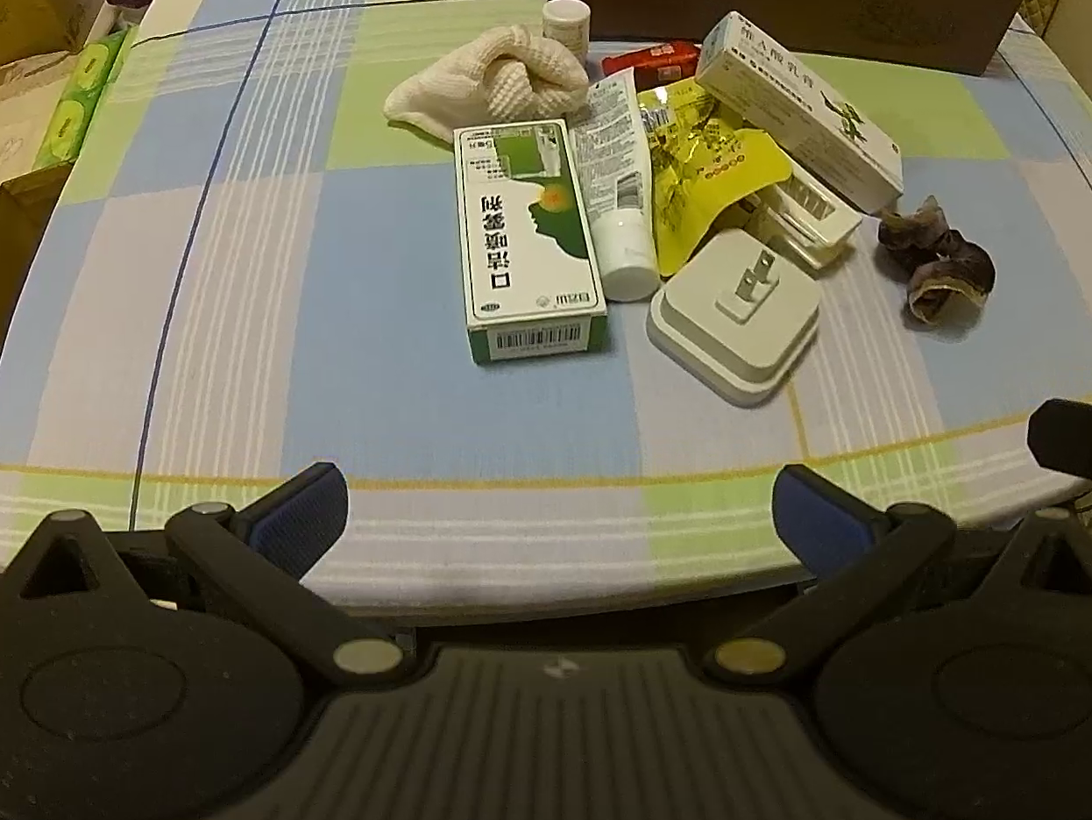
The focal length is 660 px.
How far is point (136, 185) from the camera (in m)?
0.33
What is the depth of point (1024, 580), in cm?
6.6
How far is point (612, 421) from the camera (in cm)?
26.7
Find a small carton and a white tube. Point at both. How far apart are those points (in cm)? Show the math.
Small carton: at (532, 285), depth ≈ 26.4 cm
White tube: at (610, 154), depth ≈ 32.4 cm
Offset in the image plane ≈ 7.8 cm
Depth offset = 32.4 - 26.4 = 6.0 cm
Distance = √(offset in the image plane² + depth offset²) = √(7.8² + 6.0²) = 9.8 cm
